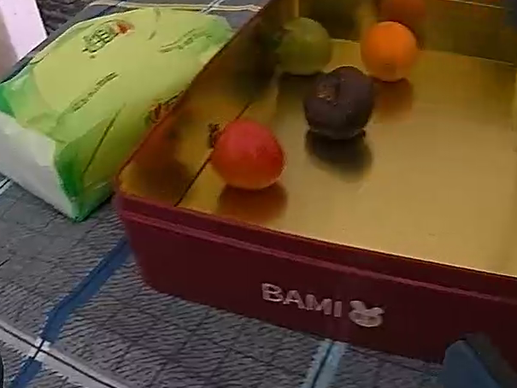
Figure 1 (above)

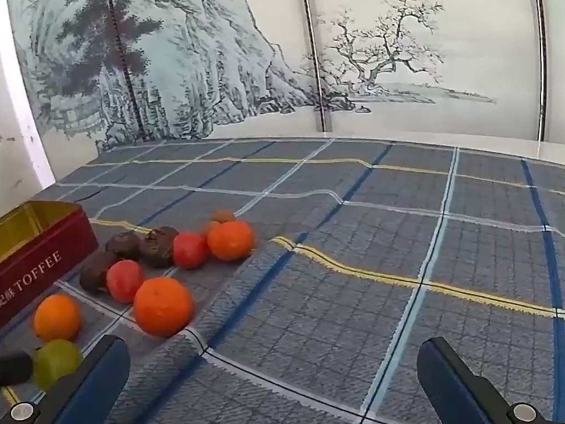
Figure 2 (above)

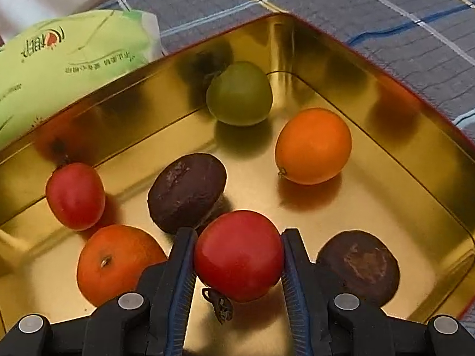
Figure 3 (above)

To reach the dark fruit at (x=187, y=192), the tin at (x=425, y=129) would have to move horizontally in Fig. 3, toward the left.
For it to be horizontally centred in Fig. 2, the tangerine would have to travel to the right.
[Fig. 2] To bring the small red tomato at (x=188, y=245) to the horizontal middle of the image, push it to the right.
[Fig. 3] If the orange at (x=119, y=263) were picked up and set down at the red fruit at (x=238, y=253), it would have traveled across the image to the right.
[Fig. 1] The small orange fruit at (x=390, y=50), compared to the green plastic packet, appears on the right side in the image.
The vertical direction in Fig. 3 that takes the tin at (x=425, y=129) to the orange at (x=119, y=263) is down.
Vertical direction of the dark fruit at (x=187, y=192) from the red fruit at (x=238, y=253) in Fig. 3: up
